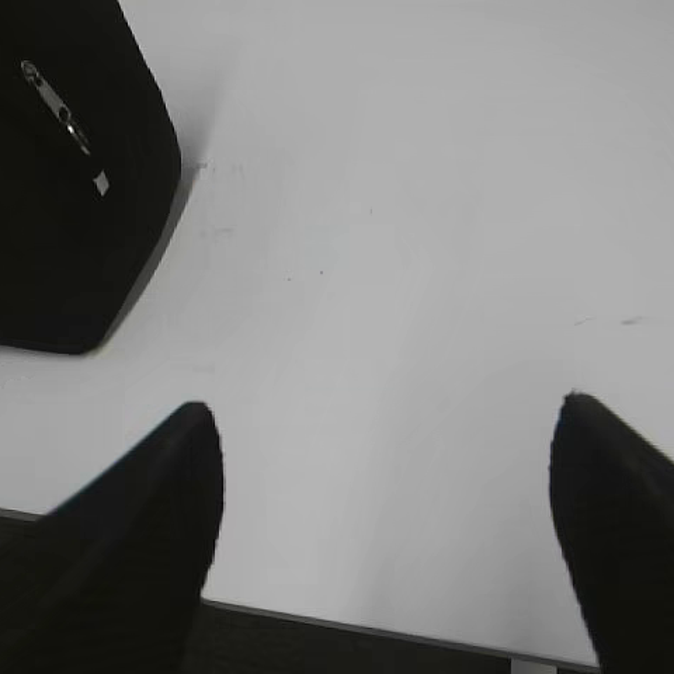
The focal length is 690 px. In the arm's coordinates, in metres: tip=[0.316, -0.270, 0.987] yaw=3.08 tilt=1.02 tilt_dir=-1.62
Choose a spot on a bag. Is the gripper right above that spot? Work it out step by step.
Bag: at (62, 164)
Where the gripper would land: (390, 651)
Error right in the picture ~ -0.161 m
Error up in the picture ~ 0.209 m
Picture right, in the arm's axes = (cos(yaw), sin(yaw)) = (cos(3.08), sin(3.08)) = (-0.998, 0.062)
Picture up, in the arm's axes = (-sin(yaw), cos(yaw)) = (-0.062, -0.998)
Move = error right * picture right + error up * picture up = -0.161 * (-0.998, 0.062) + 0.209 * (-0.062, -0.998) = (0.148, -0.219) m
Goal = tip + move = (0.316, -0.270) + (0.148, -0.219) = (0.464, -0.489) m
Length of the move = sqrt(0.148**2 + (-0.219)**2) = 0.264 m
Lined up (within 0.02 m)? 0.264 >= 0.02, so no
